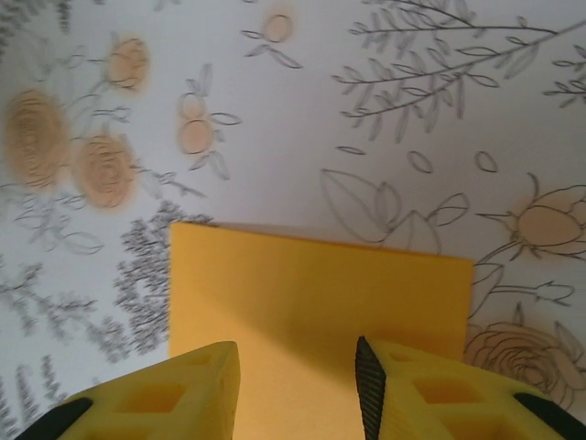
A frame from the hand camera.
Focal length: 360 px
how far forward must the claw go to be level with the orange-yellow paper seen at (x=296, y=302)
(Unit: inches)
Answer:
Something like 0.7 inches.
